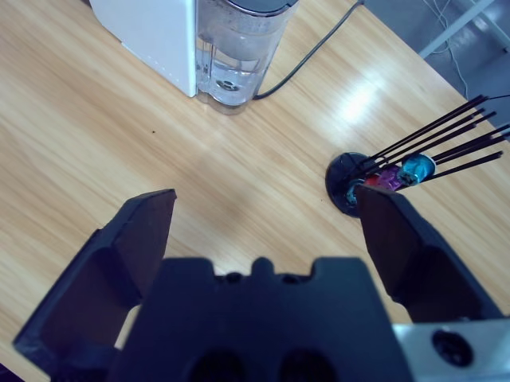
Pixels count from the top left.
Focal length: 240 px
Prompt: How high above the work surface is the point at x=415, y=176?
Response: It's 0.132 m up.

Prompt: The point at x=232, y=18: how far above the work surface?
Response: Its height is 0.153 m.

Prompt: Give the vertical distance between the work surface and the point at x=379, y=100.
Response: Its height is 0.000 m.

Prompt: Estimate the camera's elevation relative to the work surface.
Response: It's 0.322 m up.

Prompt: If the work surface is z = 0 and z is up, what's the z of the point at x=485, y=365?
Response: It's 0.288 m up.

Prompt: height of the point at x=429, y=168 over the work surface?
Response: It's 0.137 m up.

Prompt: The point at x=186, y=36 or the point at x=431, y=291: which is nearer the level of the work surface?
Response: The point at x=186, y=36 is lower.

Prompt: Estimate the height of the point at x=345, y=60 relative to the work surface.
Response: It's 0.000 m up.

